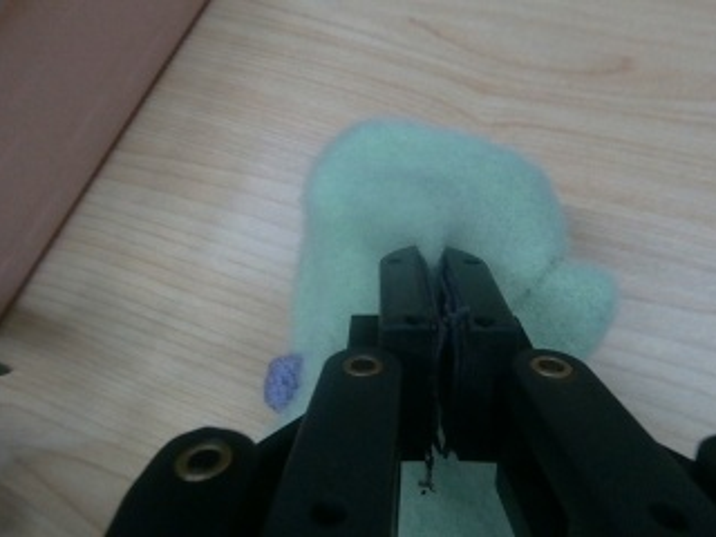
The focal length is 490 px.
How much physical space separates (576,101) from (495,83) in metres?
0.03

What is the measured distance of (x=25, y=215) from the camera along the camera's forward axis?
0.616ft

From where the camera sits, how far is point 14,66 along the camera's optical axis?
16.5 centimetres

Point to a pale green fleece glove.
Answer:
(421,213)

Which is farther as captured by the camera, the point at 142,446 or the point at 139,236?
the point at 139,236

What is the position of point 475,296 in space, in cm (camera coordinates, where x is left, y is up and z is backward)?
(-2.2, -0.5, -8.9)

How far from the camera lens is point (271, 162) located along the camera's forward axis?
20.5 cm

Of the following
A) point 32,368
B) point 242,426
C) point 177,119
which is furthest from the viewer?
point 177,119

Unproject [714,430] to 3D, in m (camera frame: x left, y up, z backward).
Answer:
(-0.109, -0.050, -0.143)

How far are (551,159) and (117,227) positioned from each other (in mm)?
177

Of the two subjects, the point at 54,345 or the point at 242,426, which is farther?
the point at 54,345

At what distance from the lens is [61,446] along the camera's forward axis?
17.3 centimetres

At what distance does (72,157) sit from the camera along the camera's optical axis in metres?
0.20

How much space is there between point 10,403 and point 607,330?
0.21 meters

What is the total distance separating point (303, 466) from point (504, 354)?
0.128 ft

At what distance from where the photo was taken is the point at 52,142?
18.8 centimetres

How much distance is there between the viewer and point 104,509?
0.16m

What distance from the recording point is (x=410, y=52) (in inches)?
8.51
